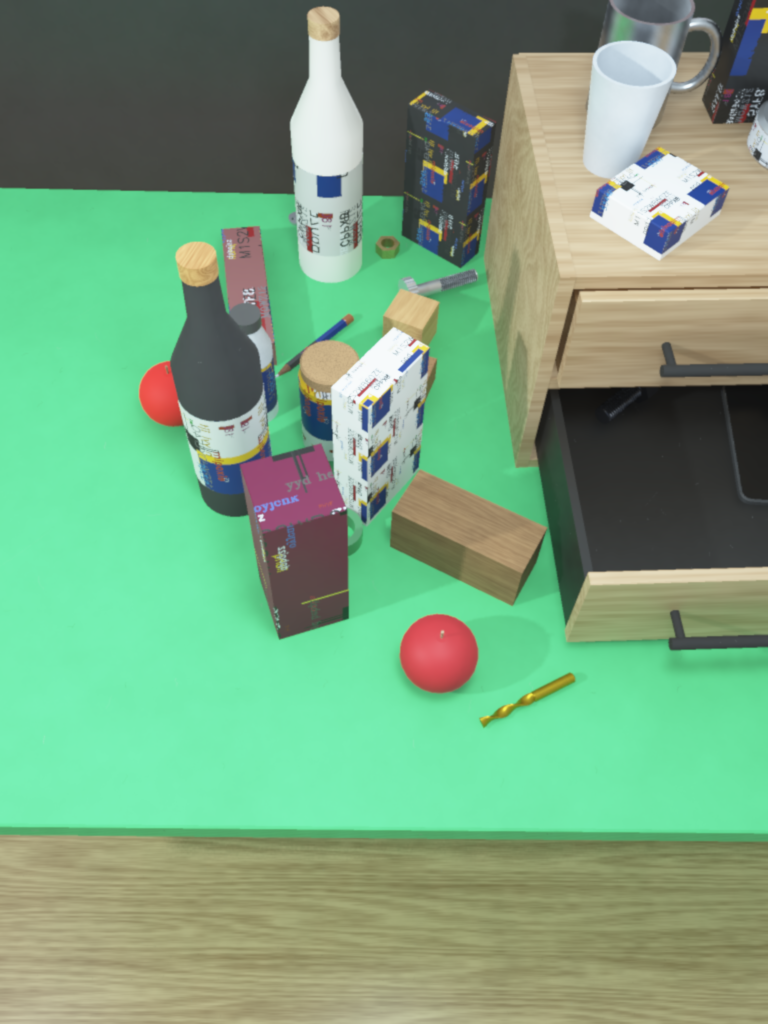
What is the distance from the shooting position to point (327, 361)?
0.89m

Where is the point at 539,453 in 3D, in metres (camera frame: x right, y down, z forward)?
(0.158, -0.059, 0.962)

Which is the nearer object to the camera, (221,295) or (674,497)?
(221,295)

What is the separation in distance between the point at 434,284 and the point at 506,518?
351mm

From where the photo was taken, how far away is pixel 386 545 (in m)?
0.93

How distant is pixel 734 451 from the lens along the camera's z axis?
0.97 metres

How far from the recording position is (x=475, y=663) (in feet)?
2.67

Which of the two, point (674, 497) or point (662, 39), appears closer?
point (662, 39)

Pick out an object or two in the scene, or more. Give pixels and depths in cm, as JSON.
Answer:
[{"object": "box", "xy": [299, 538], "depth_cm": 73.7}]

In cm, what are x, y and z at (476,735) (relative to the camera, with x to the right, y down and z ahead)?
(8.0, 19.4, 82.2)

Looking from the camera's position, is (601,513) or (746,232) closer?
(746,232)

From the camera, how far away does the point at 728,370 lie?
80.1 centimetres

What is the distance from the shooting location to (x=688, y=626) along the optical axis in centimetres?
84.1

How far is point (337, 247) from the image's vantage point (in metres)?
1.08

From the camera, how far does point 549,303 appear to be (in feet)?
2.65

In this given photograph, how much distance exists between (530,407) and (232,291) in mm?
379

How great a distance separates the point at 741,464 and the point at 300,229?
549 millimetres

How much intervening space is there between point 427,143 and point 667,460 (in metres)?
0.44
